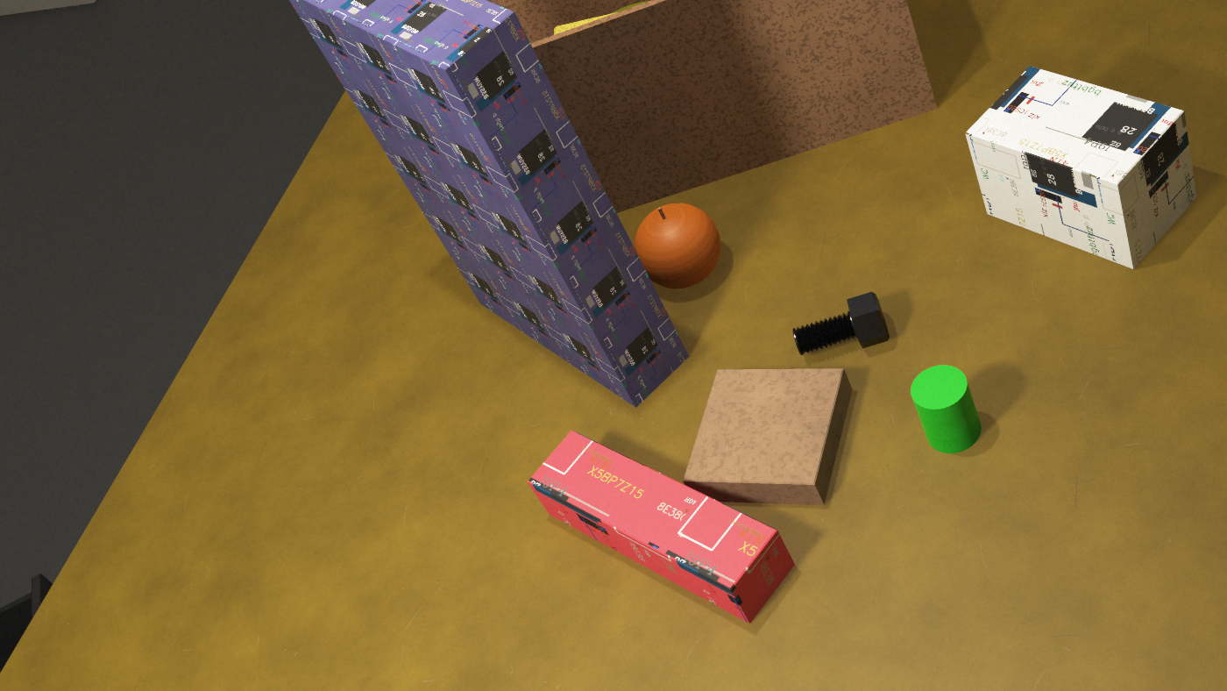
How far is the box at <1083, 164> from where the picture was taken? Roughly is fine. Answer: about 96 cm
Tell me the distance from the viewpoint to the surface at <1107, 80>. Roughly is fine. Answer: about 112 cm
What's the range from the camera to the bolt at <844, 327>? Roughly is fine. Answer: about 103 cm
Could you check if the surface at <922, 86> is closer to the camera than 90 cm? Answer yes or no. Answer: no
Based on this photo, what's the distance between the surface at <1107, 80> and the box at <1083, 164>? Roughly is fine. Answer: about 19 cm
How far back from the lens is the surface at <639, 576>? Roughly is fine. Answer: about 98 cm
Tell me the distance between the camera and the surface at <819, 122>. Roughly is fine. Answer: about 117 cm
